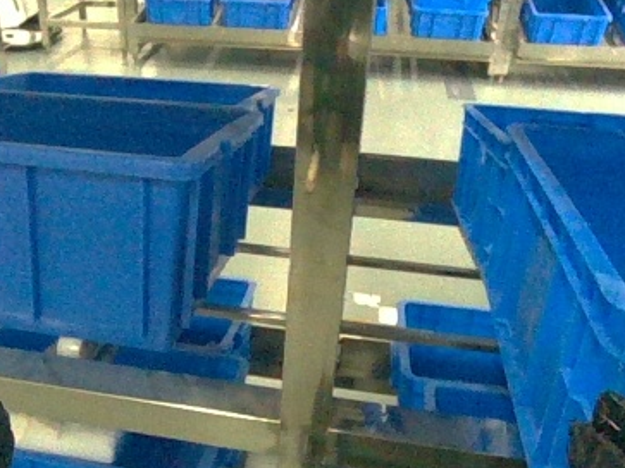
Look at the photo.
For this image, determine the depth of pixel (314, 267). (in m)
0.462
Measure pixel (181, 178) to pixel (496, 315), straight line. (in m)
0.332
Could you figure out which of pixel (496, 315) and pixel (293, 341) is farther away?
pixel (496, 315)
